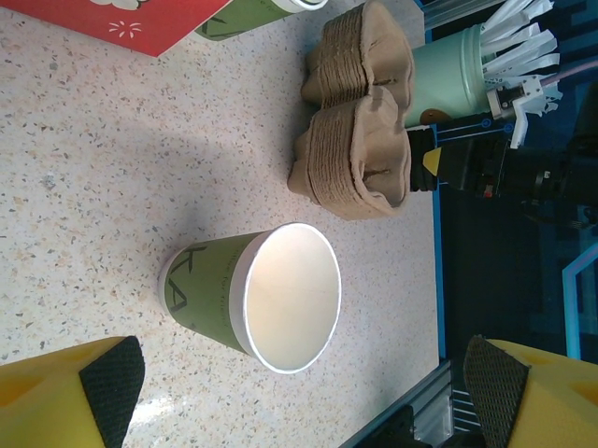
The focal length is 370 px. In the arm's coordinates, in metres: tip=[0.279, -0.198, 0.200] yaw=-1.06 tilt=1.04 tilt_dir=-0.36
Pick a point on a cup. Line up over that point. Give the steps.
Cup: at (271, 297)
Going straight down, the gripper lands at: (47, 305)
Gap right in the image ≈ 0.127 m
Gap up in the image ≈ 0.001 m
Image right, in the arm's axes = (cos(yaw), sin(yaw)) = (cos(-1.06), sin(-1.06)) = (0.489, -0.872)
Image up, in the arm's axes = (-sin(yaw), cos(yaw)) = (0.872, 0.489)
Move = gap right * image right + gap up * image up = 0.127 * (0.489, -0.872) + 0.001 * (0.872, 0.489) = (0.063, -0.110) m
Target = tip + move = (0.279, -0.198) + (0.063, -0.110) = (0.342, -0.308) m
Distance to move = sqrt(0.063^2 + (-0.110)^2) = 0.127 m
Already lined up (within 0.02 m)? 0.127 >= 0.02, so no
